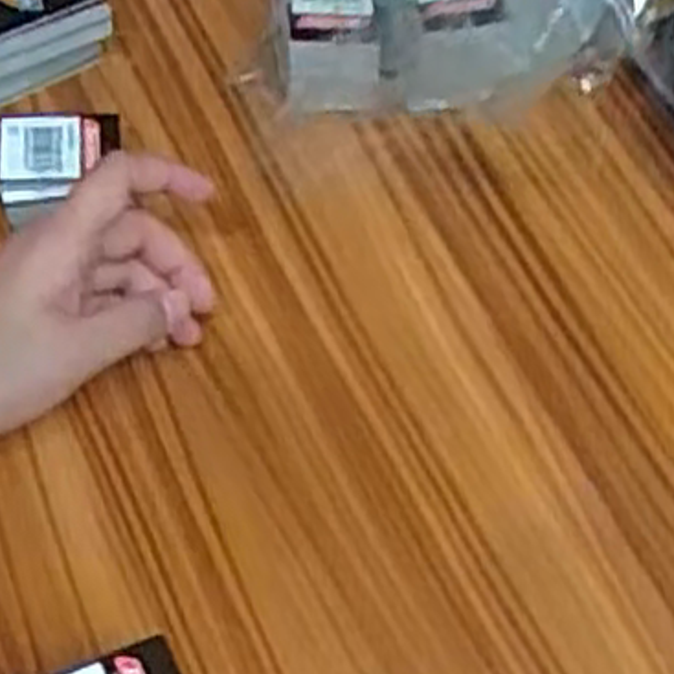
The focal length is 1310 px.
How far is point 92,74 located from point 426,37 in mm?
148

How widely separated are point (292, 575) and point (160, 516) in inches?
2.09

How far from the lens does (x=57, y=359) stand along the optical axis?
450mm

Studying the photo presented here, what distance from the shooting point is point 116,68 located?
59.8 cm

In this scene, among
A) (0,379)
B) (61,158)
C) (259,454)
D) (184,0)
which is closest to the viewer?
(0,379)

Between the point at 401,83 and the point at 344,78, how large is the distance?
0.94 inches

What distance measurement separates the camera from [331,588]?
47.0cm

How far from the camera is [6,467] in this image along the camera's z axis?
47.3 centimetres

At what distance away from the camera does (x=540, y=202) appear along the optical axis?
587 mm

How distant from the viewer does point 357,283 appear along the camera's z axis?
55.6cm

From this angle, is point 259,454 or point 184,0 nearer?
point 259,454

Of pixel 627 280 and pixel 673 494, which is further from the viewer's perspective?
pixel 627 280

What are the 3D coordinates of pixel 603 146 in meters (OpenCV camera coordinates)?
(0.116, -0.082, 0.606)

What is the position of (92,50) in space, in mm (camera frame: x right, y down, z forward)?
(-108, -125, 588)

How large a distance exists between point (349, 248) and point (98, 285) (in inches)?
4.54

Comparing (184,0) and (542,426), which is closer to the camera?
(542,426)

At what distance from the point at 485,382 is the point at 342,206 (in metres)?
0.105

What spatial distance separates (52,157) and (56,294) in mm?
118

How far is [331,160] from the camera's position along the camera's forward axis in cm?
58.5

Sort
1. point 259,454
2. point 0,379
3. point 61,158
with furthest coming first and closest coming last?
point 61,158 > point 259,454 > point 0,379

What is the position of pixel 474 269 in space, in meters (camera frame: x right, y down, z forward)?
(0.057, -0.027, 0.567)

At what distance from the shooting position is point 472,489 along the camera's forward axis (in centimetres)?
50.4

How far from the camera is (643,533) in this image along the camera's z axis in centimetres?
50.4
